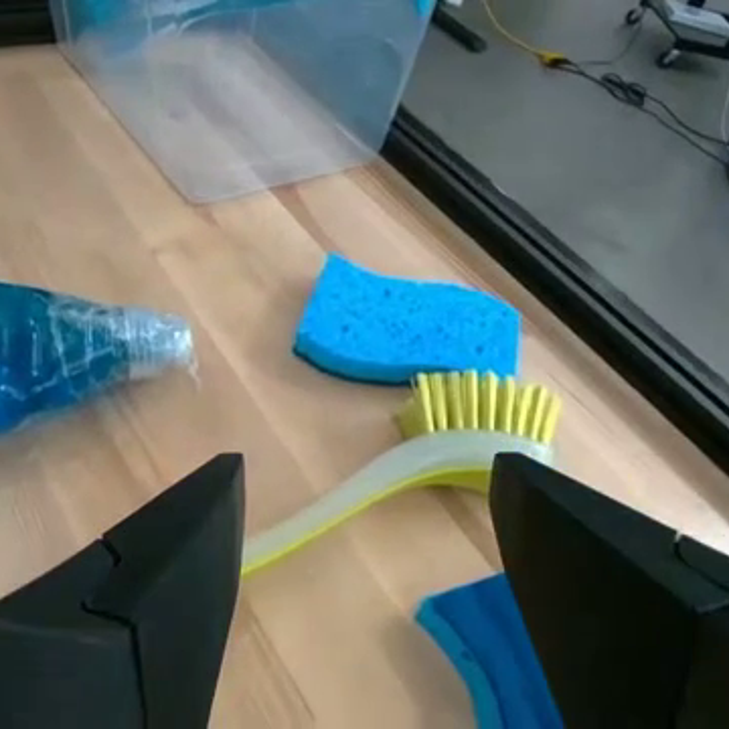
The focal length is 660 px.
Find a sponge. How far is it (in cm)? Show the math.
Pixel: (387, 331)
Edges: (306, 308), (516, 360)
Size in the image = √((516 - 306)² + (360 - 308)²) = 216 px
True size ≈ 10.3 cm
Distance = focal length · true size / size in the image = 660 · 10.3 / 216 = 31.5 cm
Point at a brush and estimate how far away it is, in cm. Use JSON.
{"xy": [476, 416], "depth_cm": 27.2}
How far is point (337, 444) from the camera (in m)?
0.285
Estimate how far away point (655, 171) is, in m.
2.482
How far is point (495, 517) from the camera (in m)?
0.104
